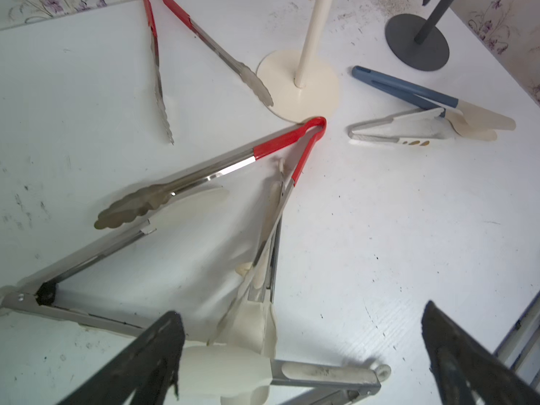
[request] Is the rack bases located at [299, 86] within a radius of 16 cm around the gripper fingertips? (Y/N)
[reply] N.
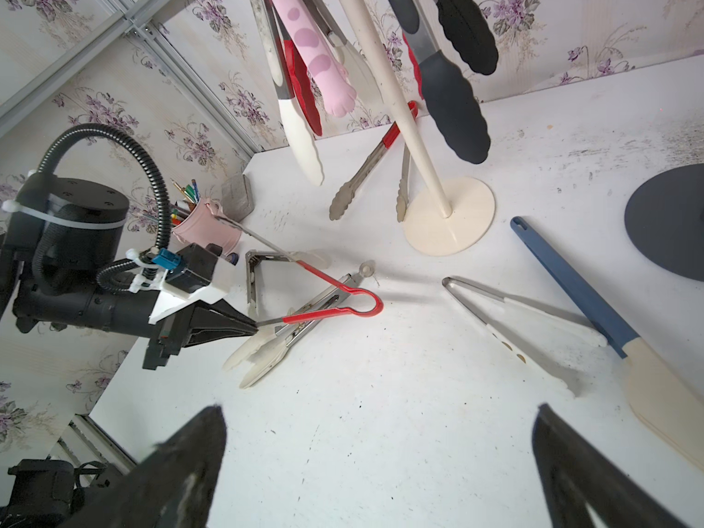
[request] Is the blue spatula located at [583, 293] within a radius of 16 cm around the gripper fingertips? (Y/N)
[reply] N.
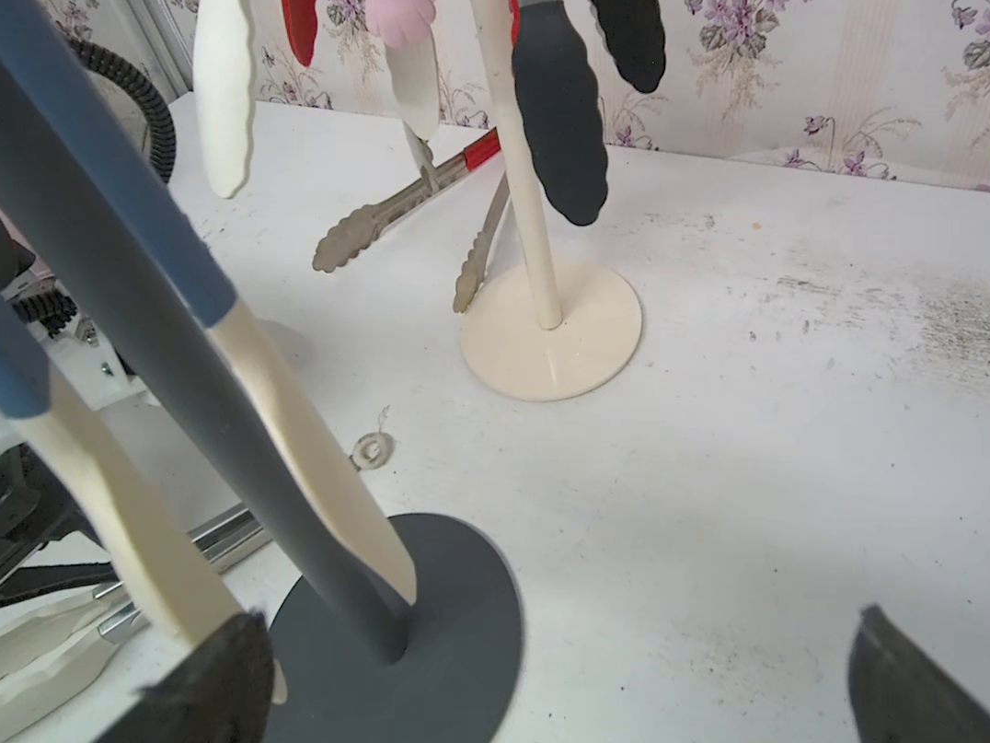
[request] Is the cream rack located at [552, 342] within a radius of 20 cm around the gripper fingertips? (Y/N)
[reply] N.
